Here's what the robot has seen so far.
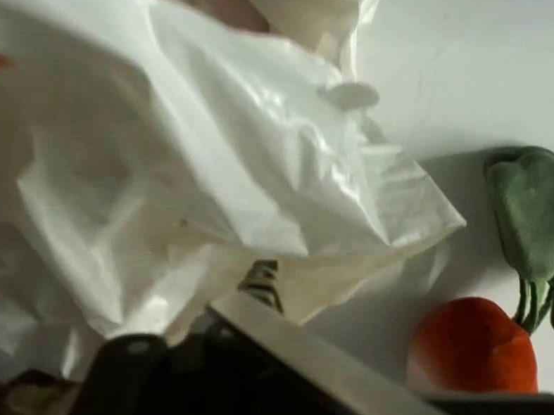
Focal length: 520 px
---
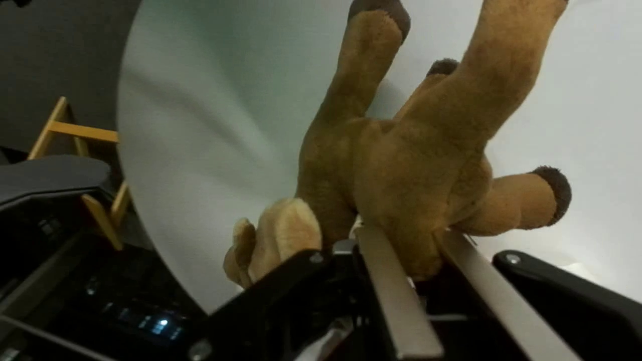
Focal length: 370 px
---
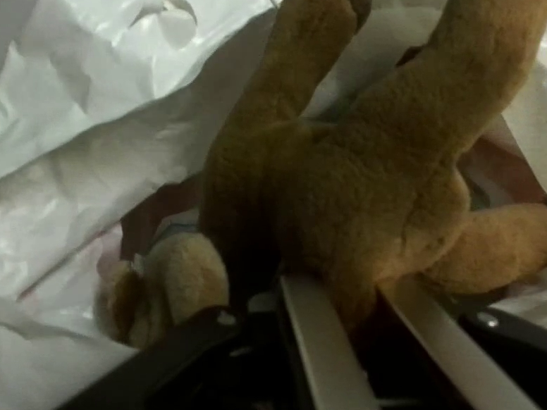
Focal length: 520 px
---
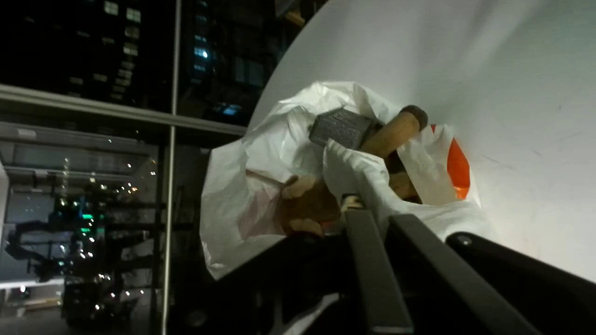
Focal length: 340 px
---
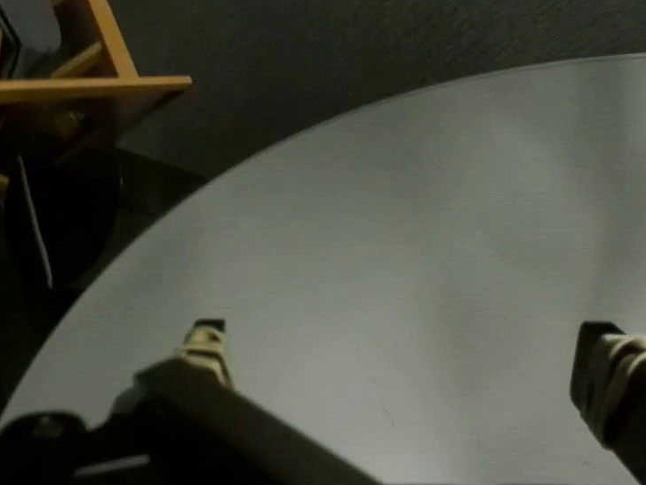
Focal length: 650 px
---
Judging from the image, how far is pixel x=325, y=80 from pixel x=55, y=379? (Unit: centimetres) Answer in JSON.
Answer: {"result_cm": 123.5}
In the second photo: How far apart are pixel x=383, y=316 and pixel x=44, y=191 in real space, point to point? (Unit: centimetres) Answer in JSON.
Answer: {"result_cm": 179.8}
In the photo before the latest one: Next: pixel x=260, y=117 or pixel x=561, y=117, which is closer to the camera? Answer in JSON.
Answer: {"result": "pixel x=561, y=117"}
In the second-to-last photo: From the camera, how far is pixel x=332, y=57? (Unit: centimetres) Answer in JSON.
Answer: {"result_cm": 54.1}
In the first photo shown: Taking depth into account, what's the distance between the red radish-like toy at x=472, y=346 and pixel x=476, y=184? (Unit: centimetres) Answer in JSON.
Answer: {"result_cm": 10.2}
